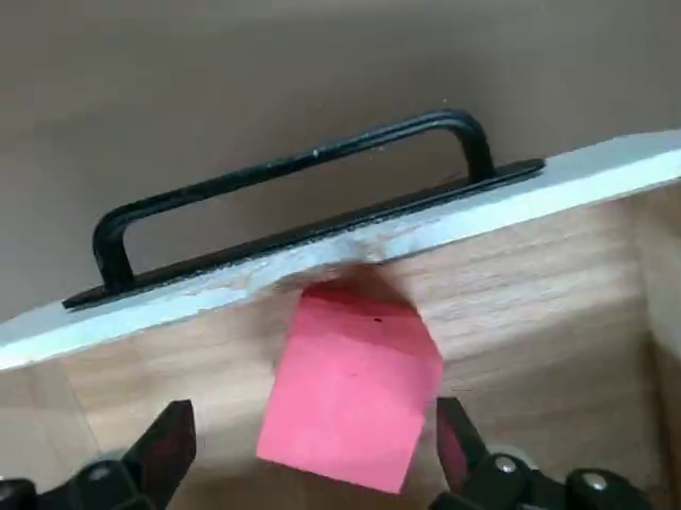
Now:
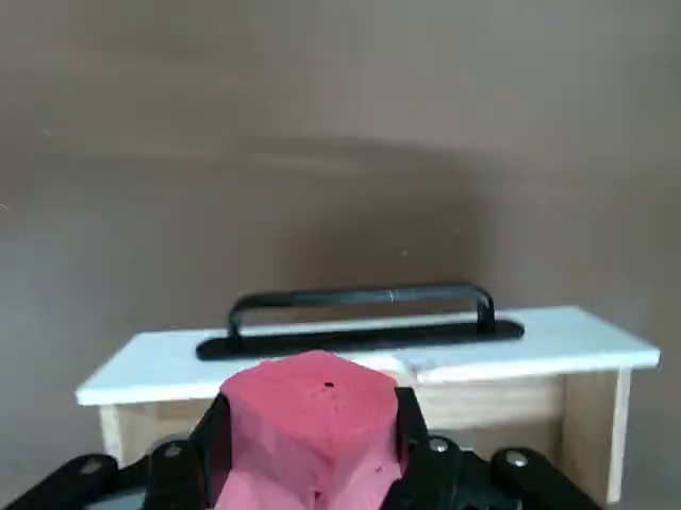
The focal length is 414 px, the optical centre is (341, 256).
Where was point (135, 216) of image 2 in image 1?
[45, 181]
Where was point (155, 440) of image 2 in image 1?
[84, 434]
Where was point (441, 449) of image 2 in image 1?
on the gripper
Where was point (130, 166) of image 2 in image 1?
[18, 121]
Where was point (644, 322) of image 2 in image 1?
out of view
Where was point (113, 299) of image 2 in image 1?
[54, 287]
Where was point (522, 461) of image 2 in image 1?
on the gripper
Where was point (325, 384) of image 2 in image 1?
moved
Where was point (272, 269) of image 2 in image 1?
[222, 205]
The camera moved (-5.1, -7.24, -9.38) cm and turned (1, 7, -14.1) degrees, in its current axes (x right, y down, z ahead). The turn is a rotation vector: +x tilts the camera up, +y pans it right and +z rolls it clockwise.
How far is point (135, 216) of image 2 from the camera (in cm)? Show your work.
In image 1: (45, 181)
Lens distortion: small
With the camera's turn undone = (45, 181) rotated by (-1, -7, 14.1) degrees = (-7, 98)
Parallax in x = -7 - 135 = -142 px
Pixels from centre = -7 - 341 = -348 px
Depth = (focal length * move right - pixels from centre * move ahead) / parallax = (414 * (-5.1) - (-348) * (-9.38)) / (-142) = (-2111.4 - 3264.24) / (-142) = -5375.64 / (-142) = 37.9 cm
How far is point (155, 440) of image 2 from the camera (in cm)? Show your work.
In image 1: (84, 434)
Lens distortion: small
With the camera's turn undone = (84, 434) rotated by (-1, -7, 14.1) degrees = (-36, 378)
Parallax in x = -36 - 155 = -191 px
Pixels from centre = -36 - 341 = -377 px
Depth = (focal length * move right - pixels from centre * move ahead) / parallax = (414 * (-5.1) - (-377) * (-9.38)) / (-191) = (-2111.4 - 3536.26) / (-191) = -5647.66 / (-191) = 29.6 cm
